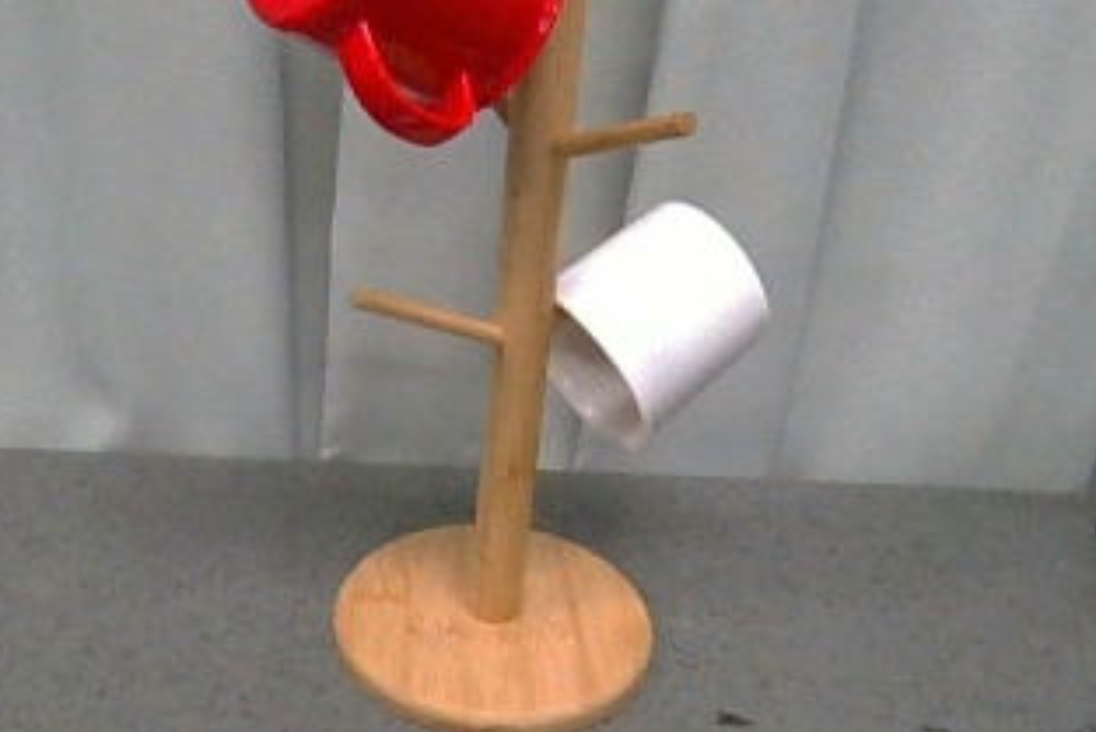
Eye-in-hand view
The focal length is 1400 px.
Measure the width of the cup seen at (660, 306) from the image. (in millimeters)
about 62 millimeters

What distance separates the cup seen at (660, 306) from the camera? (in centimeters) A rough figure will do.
about 50 centimeters

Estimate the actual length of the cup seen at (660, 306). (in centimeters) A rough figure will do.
about 9 centimeters

